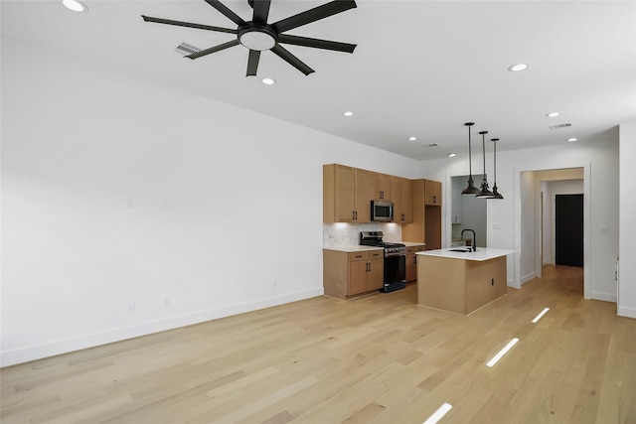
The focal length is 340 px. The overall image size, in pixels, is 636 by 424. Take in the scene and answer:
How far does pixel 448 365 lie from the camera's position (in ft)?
10.2

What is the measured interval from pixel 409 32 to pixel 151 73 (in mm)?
2688

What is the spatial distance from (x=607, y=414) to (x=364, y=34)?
334cm

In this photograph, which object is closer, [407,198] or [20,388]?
[20,388]

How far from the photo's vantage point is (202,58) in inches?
127

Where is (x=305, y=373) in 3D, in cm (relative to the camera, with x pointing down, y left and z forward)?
(141, 11, 293)

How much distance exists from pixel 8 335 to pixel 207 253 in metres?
1.96

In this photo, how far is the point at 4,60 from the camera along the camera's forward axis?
2.95 m

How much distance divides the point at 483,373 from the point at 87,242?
3.96 meters

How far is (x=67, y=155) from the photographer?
10.8ft

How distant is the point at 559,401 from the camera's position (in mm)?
2527

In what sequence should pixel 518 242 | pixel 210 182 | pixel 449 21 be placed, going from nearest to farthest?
pixel 449 21
pixel 210 182
pixel 518 242

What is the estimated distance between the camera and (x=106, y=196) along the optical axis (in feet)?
11.5

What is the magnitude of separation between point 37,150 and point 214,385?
2.68m

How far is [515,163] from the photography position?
689 cm

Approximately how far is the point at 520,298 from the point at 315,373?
4.55 m

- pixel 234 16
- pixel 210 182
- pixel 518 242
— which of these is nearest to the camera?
pixel 234 16

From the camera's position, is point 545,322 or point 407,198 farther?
point 407,198

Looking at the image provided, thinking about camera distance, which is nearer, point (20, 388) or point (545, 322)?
point (20, 388)

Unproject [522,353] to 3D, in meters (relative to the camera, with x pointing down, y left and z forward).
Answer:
(1.44, -2.07, 3.40)

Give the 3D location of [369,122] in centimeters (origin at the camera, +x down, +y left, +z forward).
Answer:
(-138, -79, 519)

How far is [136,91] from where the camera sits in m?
3.72

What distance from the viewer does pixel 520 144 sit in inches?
252
